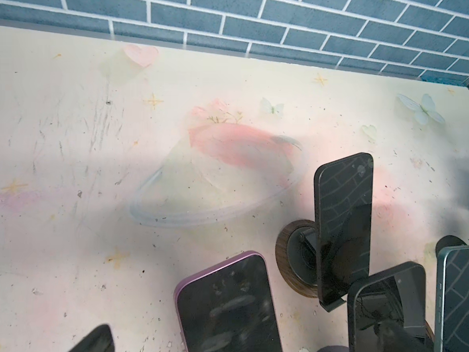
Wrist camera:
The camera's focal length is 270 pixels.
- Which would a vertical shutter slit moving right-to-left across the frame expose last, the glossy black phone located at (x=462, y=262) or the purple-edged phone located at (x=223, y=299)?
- The purple-edged phone.
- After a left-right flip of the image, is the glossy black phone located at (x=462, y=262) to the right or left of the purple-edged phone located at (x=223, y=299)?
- Left.
